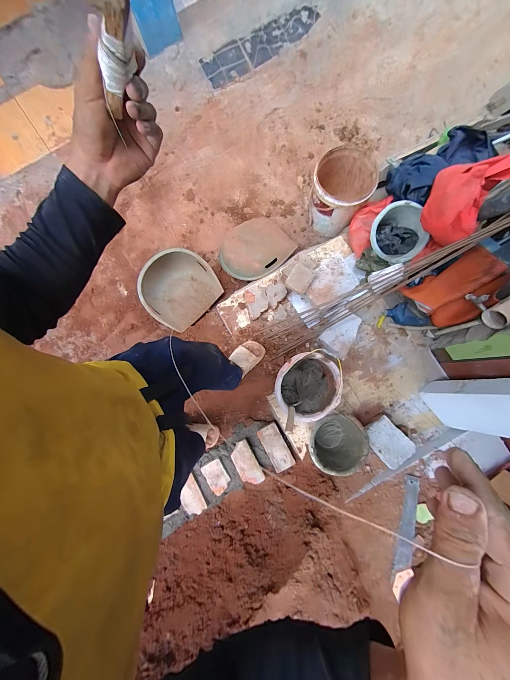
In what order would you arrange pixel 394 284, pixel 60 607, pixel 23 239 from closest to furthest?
pixel 60 607
pixel 23 239
pixel 394 284

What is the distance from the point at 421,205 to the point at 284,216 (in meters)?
0.768

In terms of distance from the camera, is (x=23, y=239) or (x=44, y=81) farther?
(x=44, y=81)

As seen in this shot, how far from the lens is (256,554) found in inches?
42.00

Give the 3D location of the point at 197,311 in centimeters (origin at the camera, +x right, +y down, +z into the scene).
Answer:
(-34.6, -17.1, 153.3)

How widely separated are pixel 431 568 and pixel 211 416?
1.234m

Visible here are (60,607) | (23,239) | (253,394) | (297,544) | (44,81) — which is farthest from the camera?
(44,81)

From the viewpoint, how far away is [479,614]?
149 millimetres

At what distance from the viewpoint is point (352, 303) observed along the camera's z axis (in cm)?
121.7

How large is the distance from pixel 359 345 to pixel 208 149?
1.561 metres

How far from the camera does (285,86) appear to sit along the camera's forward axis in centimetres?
178.0

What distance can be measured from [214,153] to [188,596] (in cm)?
233.1

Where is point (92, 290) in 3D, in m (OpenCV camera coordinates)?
(-1.012, -0.310, 1.587)

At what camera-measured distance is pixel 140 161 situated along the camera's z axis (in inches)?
13.22

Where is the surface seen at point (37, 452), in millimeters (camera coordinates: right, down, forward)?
(-161, 83, 188)

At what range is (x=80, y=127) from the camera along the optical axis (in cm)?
28.5

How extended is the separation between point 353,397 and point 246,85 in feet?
7.170

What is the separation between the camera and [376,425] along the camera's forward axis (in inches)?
46.80

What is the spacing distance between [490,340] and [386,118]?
5.697ft

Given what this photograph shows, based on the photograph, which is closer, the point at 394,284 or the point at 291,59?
the point at 394,284

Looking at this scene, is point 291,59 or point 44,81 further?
point 291,59

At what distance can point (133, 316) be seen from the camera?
155.4 centimetres

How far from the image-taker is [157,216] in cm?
162.1
